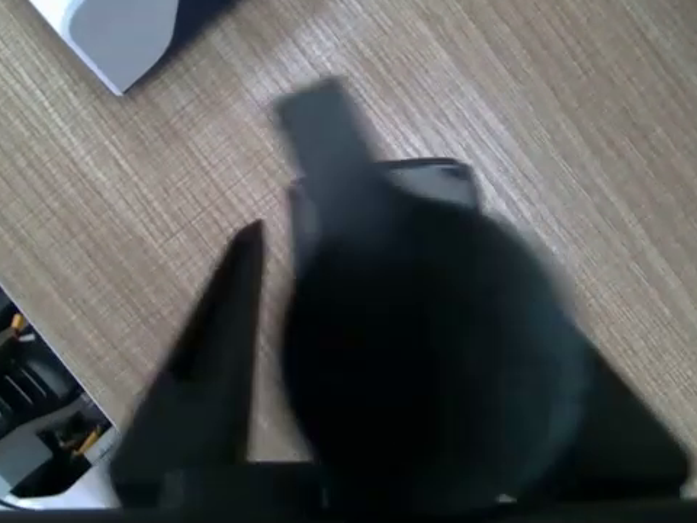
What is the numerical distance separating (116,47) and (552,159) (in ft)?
0.56

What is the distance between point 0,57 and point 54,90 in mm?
25

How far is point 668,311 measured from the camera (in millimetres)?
200

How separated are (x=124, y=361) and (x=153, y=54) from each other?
0.392 feet

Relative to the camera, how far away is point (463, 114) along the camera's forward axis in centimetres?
19.1

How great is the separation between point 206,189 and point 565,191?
143 mm

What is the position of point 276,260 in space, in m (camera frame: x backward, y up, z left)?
(-0.185, 0.000, 0.028)

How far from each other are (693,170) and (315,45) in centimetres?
16.0

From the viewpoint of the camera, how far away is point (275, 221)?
0.610 ft

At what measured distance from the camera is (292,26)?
0.18 metres

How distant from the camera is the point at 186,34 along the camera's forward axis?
0.18 meters

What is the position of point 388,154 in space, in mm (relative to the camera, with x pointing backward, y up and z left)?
(-189, 43, -16)

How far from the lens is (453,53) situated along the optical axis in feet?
0.62

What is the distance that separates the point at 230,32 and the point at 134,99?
0.151ft

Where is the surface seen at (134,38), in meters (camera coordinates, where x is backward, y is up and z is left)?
(-0.164, 0.080, 0.077)

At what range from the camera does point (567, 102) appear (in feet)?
0.64

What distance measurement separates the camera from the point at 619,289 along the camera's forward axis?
198 mm

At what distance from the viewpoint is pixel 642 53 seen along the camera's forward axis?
0.20 metres
